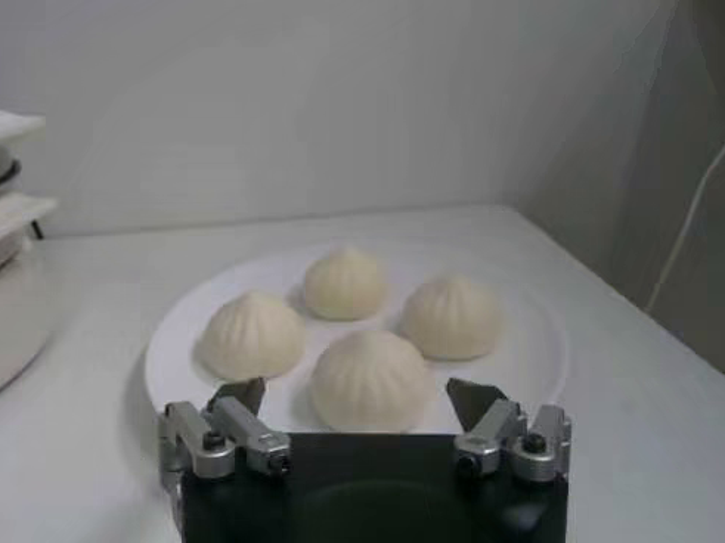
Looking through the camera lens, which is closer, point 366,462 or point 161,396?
point 366,462

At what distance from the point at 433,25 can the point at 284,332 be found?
0.439 meters

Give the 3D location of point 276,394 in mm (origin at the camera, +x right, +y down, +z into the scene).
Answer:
(-66, 94, 365)

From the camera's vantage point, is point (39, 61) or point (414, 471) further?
point (39, 61)

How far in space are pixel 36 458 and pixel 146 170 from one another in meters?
0.404

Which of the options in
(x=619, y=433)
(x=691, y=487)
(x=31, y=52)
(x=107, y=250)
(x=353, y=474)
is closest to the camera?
(x=353, y=474)

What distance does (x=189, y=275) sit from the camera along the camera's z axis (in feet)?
1.872

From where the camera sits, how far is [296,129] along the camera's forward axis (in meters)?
0.624

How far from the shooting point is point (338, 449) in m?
0.156

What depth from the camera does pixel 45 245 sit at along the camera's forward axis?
62.5 cm

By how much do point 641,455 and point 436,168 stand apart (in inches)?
17.45

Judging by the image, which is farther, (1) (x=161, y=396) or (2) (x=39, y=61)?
(2) (x=39, y=61)

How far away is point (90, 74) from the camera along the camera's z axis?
55.6 cm

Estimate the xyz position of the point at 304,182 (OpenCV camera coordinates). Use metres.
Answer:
(-0.080, -0.121, 0.657)

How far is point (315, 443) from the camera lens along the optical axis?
0.159 m

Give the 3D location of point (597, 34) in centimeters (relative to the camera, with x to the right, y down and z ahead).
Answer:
(30.0, -30.4, 63.5)

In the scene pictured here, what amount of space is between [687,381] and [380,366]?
27.3cm

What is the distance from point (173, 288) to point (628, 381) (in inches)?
18.04

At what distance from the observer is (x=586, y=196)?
0.739 meters

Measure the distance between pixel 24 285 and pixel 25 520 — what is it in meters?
0.191

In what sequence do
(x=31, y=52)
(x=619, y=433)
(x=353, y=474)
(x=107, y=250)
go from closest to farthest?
(x=353, y=474), (x=619, y=433), (x=31, y=52), (x=107, y=250)

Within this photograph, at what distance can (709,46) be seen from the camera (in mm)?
666

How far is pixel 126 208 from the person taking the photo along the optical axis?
2.077 ft
